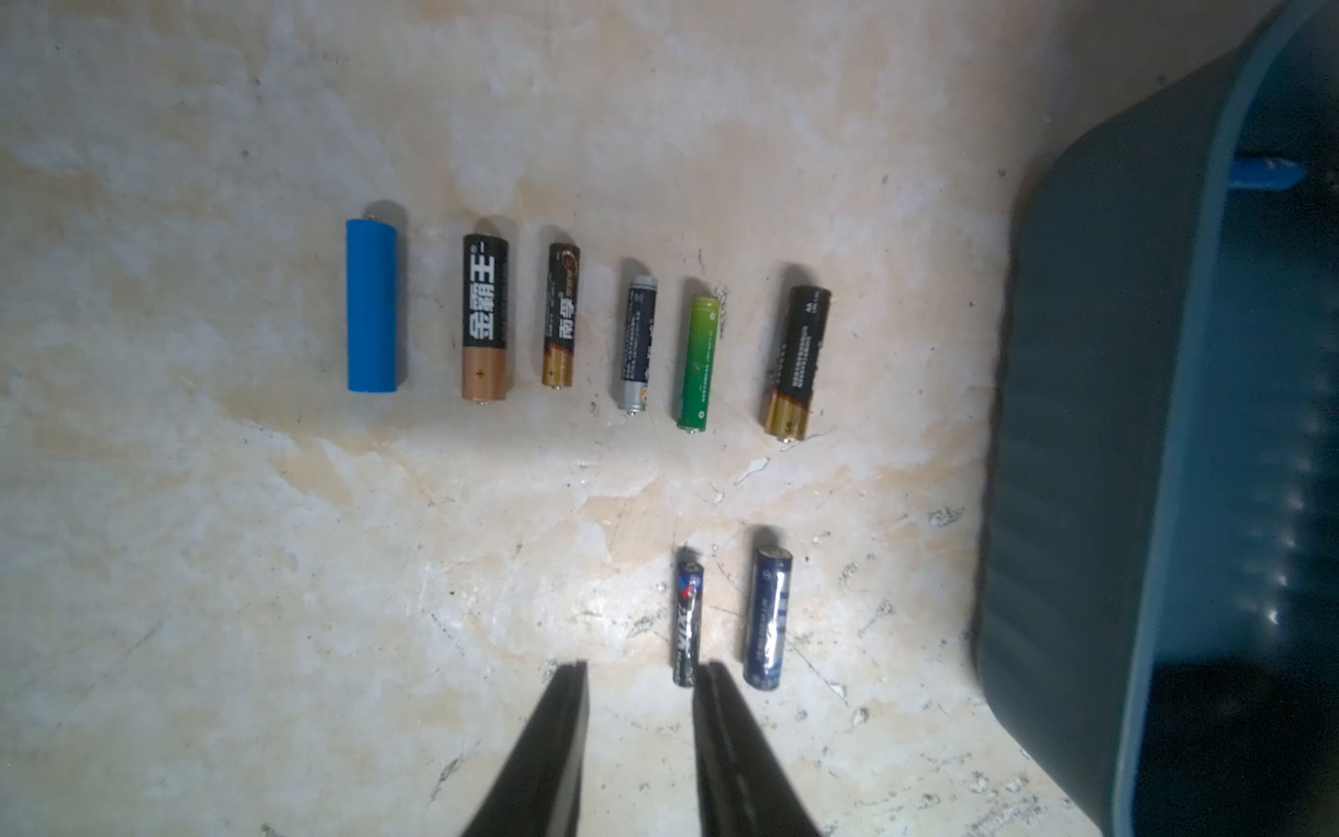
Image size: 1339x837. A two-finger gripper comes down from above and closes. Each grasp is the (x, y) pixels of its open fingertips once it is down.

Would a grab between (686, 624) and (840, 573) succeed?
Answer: No

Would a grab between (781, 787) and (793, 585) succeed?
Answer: No

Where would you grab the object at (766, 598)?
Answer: [[718, 596], [805, 599]]

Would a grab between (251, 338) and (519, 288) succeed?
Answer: No

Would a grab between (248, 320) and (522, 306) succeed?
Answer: No

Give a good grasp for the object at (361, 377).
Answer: [[323, 306], [437, 316]]

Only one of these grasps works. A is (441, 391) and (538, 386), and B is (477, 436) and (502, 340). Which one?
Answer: A

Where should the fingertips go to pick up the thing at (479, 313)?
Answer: [[476, 459], [504, 176]]

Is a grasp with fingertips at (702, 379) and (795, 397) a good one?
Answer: No

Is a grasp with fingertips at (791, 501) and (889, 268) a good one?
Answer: No

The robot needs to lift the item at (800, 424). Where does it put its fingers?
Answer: [[743, 359], [835, 374]]

